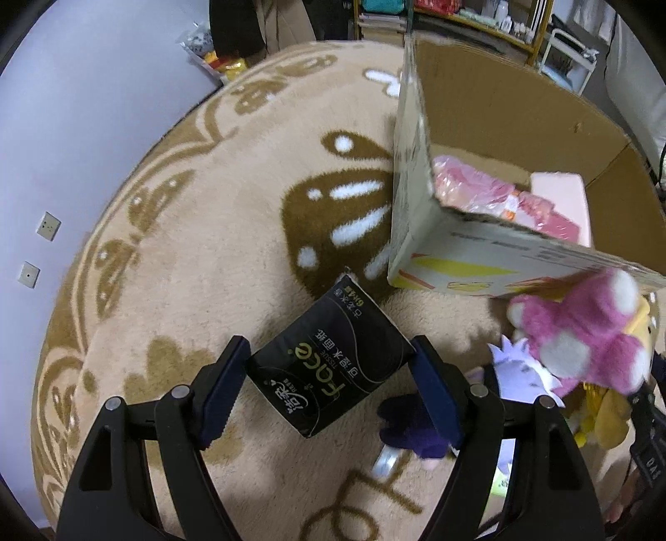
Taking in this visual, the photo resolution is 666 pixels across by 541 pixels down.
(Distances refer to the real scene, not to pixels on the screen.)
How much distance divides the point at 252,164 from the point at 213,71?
96.9cm

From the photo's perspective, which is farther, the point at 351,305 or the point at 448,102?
the point at 448,102

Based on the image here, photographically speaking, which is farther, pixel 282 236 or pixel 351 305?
pixel 282 236

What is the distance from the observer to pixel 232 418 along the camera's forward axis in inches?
5.79

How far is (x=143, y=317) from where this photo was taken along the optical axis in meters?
0.174

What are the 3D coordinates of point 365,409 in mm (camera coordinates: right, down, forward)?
(23, 90, 148)

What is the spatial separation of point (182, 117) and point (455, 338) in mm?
1245

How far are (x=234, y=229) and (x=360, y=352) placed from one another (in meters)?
0.143

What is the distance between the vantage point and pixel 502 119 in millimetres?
147

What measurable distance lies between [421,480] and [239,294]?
0.189 meters

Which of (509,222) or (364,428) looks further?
(364,428)

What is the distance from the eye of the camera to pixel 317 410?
0.097 meters

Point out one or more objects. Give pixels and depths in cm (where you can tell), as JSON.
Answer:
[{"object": "purple plush", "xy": [411, 424], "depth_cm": 12.1}, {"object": "black tissue pack", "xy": [328, 366], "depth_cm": 10.0}, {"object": "open cardboard box", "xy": [410, 175]}, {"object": "white spiky toy", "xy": [520, 370], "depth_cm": 10.6}]

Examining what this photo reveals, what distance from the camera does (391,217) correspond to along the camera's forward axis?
0.184 meters

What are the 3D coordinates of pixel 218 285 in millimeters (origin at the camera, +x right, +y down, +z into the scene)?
(-83, 10, 180)

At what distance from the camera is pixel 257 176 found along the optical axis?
206 mm

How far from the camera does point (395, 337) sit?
10.1 centimetres

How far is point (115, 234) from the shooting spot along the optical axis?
218mm
